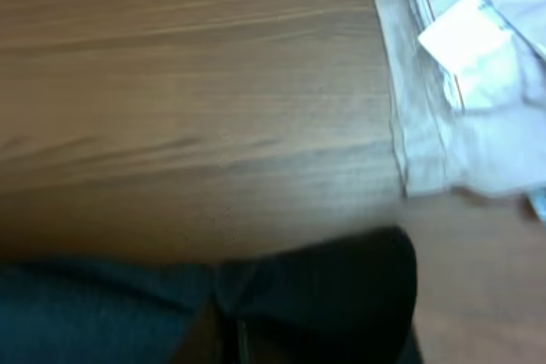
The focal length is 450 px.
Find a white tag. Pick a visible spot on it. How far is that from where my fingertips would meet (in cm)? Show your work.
Where the fingertips would meet: at (229, 320), depth: about 9.5 cm
White tag: at (469, 36), depth: about 25.5 cm
Ahead = object depth - fingertip depth = 25.5 - 9.5 = 16.0 cm
Right of the fingertips: about 13.7 cm
Down from the fingertips: about -10.4 cm
Total distance = sqrt(ahead^2 + right^2 + down^2) = sqrt(16.0^2 + 13.7^2 + (-10.4)^2) = 23.5 cm
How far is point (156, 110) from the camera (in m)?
0.396
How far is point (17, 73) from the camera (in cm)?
45.1
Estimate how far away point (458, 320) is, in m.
0.305
